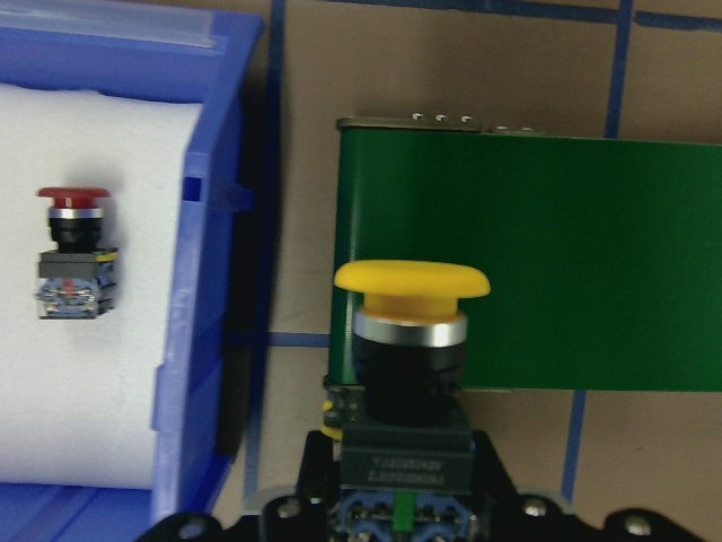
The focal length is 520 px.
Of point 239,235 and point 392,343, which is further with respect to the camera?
point 239,235

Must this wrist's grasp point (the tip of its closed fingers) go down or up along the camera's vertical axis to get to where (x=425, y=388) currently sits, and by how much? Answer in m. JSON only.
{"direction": "up", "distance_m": 0.027}

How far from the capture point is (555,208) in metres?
0.305

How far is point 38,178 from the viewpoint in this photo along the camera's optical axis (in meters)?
0.327

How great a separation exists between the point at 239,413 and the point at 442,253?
7.58 inches

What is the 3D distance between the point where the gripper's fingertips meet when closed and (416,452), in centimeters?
3.4

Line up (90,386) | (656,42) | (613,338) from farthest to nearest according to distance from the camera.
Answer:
(656,42) → (90,386) → (613,338)

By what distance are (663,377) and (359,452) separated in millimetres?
263

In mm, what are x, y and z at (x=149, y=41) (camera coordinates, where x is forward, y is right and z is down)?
(287, -118, -127)

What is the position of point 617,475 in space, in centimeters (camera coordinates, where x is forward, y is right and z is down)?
(40.1, 19.5, 15.6)

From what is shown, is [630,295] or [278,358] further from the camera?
[278,358]

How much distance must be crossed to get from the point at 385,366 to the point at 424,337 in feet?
0.043

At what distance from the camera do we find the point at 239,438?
1.253ft

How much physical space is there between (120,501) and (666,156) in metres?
0.399

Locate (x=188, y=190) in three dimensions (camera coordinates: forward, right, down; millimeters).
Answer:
(225, -75, -36)

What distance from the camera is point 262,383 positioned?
1.242ft

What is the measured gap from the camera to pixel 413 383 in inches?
5.39

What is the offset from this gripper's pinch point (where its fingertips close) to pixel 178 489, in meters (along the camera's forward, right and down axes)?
(0.080, -0.098, 0.042)

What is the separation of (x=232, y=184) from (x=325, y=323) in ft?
0.424

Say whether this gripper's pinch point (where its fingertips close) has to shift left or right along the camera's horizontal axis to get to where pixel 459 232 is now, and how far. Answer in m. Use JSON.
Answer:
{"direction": "right", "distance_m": 0.043}

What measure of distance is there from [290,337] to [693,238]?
0.871ft

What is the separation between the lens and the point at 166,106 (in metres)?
0.325

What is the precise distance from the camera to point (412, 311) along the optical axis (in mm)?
141

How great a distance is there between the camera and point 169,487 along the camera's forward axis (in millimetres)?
238

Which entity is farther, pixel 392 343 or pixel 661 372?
pixel 661 372

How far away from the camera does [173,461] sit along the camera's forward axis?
0.237m

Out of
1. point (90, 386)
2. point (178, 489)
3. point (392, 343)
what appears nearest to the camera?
point (392, 343)
